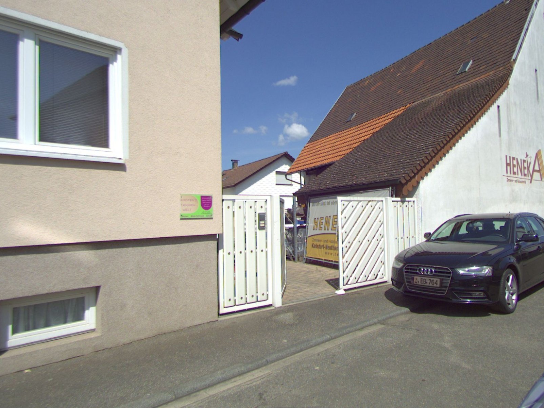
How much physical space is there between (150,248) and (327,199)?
19.8ft

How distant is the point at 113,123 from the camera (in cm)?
423

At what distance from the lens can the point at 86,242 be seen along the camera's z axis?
3929 mm

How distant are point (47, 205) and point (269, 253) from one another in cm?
874

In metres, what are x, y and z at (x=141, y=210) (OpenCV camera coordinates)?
(-1.62, 0.08, 4.32)

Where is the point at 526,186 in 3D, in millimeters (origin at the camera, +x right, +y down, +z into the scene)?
(8859, -588, 11308)

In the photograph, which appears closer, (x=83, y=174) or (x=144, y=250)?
(x=83, y=174)

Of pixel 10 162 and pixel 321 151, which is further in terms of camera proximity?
pixel 321 151

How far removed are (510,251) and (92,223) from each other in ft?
19.0

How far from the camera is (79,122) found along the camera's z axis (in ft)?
13.9

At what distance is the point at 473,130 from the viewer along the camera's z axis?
29.8 ft

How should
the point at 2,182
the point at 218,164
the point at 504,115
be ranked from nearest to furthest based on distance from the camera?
the point at 2,182 < the point at 218,164 < the point at 504,115

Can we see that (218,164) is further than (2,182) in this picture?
Yes

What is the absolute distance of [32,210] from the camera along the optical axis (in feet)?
11.8

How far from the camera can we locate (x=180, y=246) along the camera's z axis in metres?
4.64

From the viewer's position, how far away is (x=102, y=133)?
4.42 m

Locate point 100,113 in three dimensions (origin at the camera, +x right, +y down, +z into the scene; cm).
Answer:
(-217, -111, 439)

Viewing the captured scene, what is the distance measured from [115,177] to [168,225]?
2.83ft

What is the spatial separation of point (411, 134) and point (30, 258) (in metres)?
9.60

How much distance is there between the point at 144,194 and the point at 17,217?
1.27 meters

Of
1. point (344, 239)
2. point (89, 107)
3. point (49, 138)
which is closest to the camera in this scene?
point (49, 138)

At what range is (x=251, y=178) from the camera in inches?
1212

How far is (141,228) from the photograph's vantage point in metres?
4.32
